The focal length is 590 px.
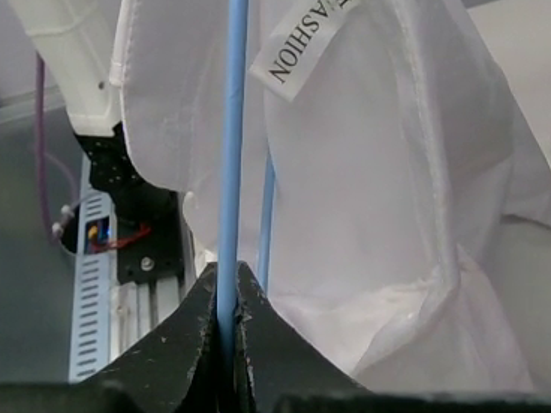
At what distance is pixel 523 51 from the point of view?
739 millimetres

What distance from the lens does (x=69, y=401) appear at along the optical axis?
3.3cm

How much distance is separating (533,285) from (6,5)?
2.344ft

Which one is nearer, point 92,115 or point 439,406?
point 439,406

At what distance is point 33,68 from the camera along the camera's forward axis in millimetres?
832

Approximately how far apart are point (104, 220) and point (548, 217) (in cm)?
46.2

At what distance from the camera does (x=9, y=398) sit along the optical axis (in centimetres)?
3.3

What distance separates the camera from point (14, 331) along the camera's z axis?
57.9 cm

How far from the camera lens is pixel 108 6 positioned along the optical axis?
78.9 cm

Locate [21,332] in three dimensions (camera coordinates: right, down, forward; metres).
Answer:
(-0.255, 0.127, 0.576)

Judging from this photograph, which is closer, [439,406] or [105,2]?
[439,406]

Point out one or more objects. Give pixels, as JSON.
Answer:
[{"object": "hanger", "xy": [238, 56]}]

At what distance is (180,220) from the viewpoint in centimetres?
63.5

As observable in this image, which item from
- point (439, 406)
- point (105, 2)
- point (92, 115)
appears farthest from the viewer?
point (105, 2)

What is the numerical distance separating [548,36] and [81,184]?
614mm

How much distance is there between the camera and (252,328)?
10.1 cm

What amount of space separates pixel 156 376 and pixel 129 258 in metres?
0.544

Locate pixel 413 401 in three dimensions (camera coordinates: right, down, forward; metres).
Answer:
(0.008, 0.012, 0.035)
